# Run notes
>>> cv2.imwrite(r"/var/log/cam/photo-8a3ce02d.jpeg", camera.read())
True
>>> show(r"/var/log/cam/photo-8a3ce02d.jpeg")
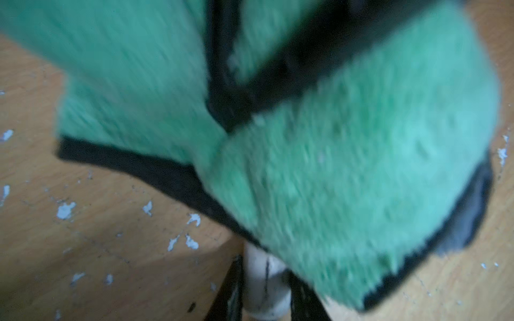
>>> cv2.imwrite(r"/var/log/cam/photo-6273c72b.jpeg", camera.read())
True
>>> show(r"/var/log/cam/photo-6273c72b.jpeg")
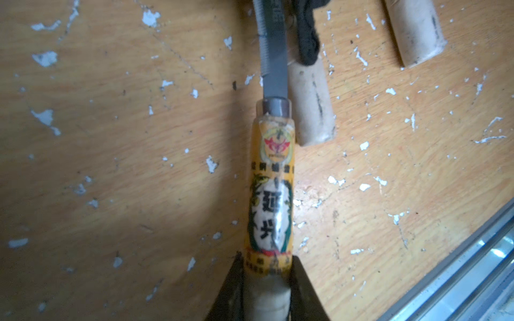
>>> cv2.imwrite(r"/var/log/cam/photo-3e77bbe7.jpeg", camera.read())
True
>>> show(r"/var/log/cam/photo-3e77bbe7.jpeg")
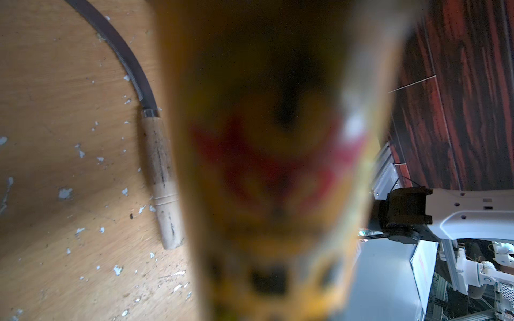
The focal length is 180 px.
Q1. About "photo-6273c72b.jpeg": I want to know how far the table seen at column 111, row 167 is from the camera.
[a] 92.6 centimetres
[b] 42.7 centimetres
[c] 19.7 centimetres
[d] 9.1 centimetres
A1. d

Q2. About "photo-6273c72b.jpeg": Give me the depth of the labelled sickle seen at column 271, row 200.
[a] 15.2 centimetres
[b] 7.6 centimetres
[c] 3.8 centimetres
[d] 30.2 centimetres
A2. b

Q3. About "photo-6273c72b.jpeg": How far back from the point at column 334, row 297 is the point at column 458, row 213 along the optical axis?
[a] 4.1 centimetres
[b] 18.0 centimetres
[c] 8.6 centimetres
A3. a

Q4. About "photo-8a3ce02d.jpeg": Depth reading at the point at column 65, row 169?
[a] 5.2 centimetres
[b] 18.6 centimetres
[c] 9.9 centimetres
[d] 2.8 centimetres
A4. c

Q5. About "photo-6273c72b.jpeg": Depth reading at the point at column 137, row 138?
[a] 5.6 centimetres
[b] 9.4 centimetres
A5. b

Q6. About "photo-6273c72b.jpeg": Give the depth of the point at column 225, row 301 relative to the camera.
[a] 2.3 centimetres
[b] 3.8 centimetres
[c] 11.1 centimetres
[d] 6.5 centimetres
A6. d

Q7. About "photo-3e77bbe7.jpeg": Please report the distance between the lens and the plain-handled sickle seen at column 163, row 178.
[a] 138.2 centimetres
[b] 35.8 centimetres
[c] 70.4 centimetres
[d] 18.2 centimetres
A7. d

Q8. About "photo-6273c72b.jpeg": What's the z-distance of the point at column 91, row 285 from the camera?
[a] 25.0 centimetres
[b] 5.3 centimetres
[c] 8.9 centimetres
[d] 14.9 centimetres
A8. c

